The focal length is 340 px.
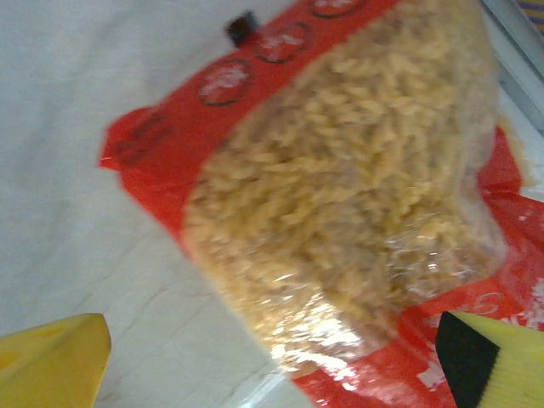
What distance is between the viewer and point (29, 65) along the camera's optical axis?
15.9cm

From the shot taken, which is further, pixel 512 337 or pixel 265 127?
pixel 265 127

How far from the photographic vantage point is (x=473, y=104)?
0.444 ft

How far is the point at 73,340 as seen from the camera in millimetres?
78

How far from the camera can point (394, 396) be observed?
5.47 inches

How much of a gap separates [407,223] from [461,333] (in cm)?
5.5

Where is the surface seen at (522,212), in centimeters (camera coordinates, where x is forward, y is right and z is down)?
(15.8, 12.2, 0.3)

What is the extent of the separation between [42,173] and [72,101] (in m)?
0.039

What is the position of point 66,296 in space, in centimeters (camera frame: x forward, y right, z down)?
(16.9, -10.3, 4.7)

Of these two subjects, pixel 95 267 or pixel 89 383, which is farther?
pixel 95 267

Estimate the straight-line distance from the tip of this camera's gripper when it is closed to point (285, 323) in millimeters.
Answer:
46

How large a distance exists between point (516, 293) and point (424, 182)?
0.192 feet

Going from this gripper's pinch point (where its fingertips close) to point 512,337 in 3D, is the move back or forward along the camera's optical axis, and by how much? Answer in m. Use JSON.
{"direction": "back", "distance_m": 0.020}

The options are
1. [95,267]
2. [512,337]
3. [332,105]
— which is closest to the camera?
[512,337]

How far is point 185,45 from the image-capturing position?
162 millimetres

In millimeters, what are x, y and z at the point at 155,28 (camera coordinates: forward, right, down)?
(160, -55, -85)

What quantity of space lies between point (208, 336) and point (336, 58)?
0.145 m

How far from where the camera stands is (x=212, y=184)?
12.2 cm

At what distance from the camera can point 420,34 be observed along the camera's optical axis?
119mm

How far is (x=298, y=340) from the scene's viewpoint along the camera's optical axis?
13.8 centimetres

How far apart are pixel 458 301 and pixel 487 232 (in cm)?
3.0

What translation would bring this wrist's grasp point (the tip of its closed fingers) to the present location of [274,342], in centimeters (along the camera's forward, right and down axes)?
(5.0, 0.1, 2.4)

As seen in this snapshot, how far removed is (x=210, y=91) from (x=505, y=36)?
18.8 cm

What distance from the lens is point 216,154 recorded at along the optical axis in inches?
4.76

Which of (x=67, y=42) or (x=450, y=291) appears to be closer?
(x=450, y=291)

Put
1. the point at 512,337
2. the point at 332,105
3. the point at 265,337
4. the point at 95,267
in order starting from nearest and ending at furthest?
the point at 512,337 < the point at 332,105 < the point at 265,337 < the point at 95,267

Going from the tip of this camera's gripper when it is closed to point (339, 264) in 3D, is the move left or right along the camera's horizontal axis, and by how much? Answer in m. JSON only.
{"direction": "right", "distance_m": 0.026}
